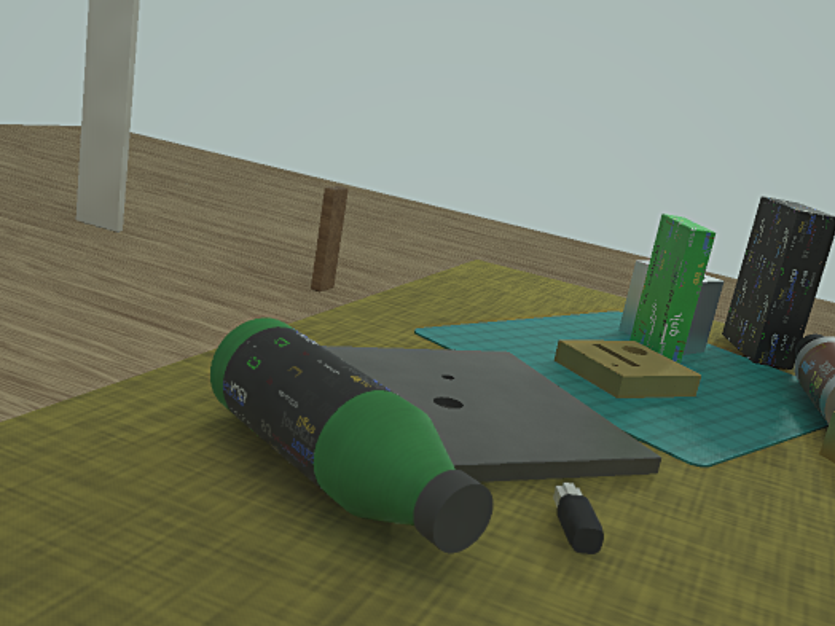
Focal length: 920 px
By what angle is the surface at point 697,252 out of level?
Around 90°

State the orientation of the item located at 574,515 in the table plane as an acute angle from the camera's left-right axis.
Around 87°

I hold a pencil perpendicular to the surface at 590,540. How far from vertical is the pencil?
Around 90°

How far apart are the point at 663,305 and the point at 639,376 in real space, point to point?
Around 101 mm

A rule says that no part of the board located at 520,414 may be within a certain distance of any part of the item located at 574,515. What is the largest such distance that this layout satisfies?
Around 23 mm

